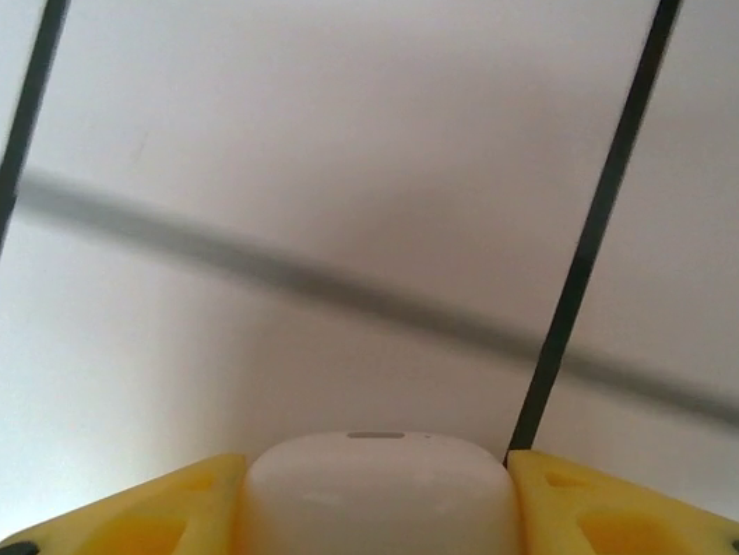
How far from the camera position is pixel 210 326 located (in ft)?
0.32

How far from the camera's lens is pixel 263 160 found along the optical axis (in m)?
0.09

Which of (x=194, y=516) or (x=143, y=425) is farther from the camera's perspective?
(x=143, y=425)

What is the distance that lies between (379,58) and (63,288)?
0.07m

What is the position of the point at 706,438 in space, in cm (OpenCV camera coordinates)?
(6.0, 2.9, 9.8)

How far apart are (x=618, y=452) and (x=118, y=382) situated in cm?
9.0

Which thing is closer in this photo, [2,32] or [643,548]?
[643,548]

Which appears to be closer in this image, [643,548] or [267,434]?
[643,548]

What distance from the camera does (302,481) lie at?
0.251ft

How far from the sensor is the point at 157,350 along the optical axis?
0.317ft

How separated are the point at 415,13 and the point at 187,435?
0.08 metres

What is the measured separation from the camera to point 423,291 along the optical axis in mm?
96

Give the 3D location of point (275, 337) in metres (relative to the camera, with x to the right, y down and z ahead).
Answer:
(-0.016, 0.011, 0.096)

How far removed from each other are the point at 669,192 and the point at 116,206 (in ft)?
0.31

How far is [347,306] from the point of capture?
0.10 m

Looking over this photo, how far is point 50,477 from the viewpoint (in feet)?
0.32

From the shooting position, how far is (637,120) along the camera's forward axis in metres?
0.09
